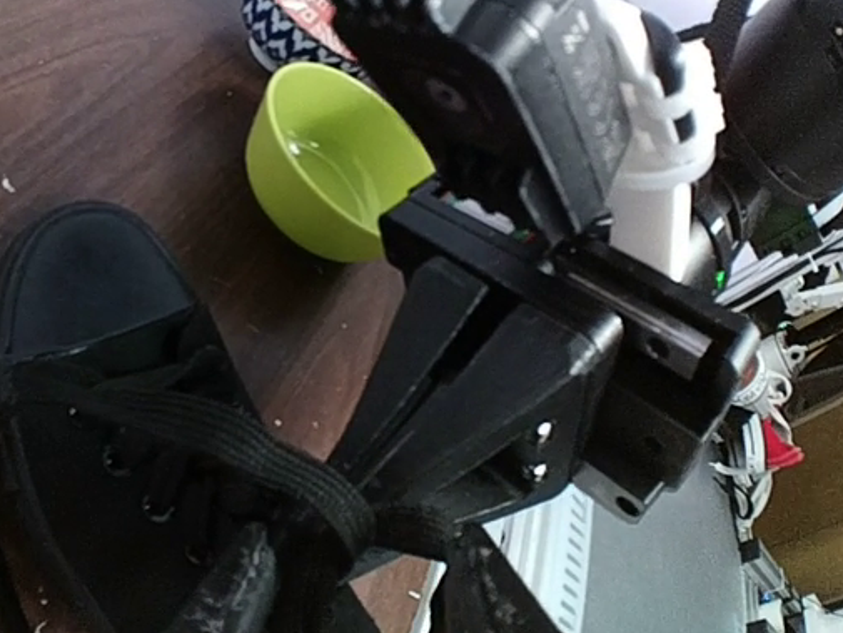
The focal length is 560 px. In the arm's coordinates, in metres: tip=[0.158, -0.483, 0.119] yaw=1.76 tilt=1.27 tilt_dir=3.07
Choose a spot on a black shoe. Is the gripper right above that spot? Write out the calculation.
Black shoe: at (179, 523)
Where the gripper would land: (354, 551)
Gap right in the image ≈ -0.011 m
Gap up in the image ≈ 0.014 m
Image right, in the arm's axes = (cos(yaw), sin(yaw)) = (cos(1.76), sin(1.76)) = (-0.188, 0.982)
Image up, in the arm's axes = (-sin(yaw), cos(yaw)) = (-0.982, -0.188)
Move = gap right · image right + gap up · image up = -0.011 · (-0.188, 0.982) + 0.014 · (-0.982, -0.188) = (-0.012, -0.013) m
New position = tip + move = (0.158, -0.483) + (-0.012, -0.013) = (0.146, -0.496) m
Length of the move = √((-0.012)² + (-0.013)²) = 0.018 m
Lined up (within 0.02 m)? 0.018 < 0.02, so yes
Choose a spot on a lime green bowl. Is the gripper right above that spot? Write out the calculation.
Lime green bowl: at (334, 157)
Where the gripper would land: (354, 551)
Gap right in the image ≈ 0.044 m, after correcting for the viewing angle (in raw pixels, the point is left of the landing spot)
Gap up in the image ≈ 0.237 m
Image right, in the arm's axes = (cos(yaw), sin(yaw)) = (cos(1.76), sin(1.76)) = (-0.188, 0.982)
Image up, in the arm's axes = (-sin(yaw), cos(yaw)) = (-0.982, -0.188)
Move = gap right · image right + gap up · image up = 0.044 · (-0.188, 0.982) + 0.237 · (-0.982, -0.188) = (-0.241, -0.001) m
New position = tip + move = (0.158, -0.483) + (-0.241, -0.001) = (-0.083, -0.484) m
Length of the move = √((-0.241)² + (-0.001)²) = 0.241 m
Lined up (within 0.02 m)? 0.241 ≥ 0.02, so no
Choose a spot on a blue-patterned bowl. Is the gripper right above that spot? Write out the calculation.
Blue-patterned bowl: at (286, 14)
Where the gripper would land: (354, 551)
Gap right in the image ≈ -0.023 m
Gap up in the image ≈ 0.273 m
Image right, in the arm's axes = (cos(yaw), sin(yaw)) = (cos(1.76), sin(1.76)) = (-0.188, 0.982)
Image up, in the arm's axes = (-sin(yaw), cos(yaw)) = (-0.982, -0.188)
Move = gap right · image right + gap up · image up = -0.023 · (-0.188, 0.982) + 0.273 · (-0.982, -0.188) = (-0.264, -0.074) m
New position = tip + move = (0.158, -0.483) + (-0.264, -0.074) = (-0.106, -0.557) m
Length of the move = √((-0.264)² + (-0.074)²) = 0.274 m
Lined up (within 0.02 m)? 0.274 ≥ 0.02, so no
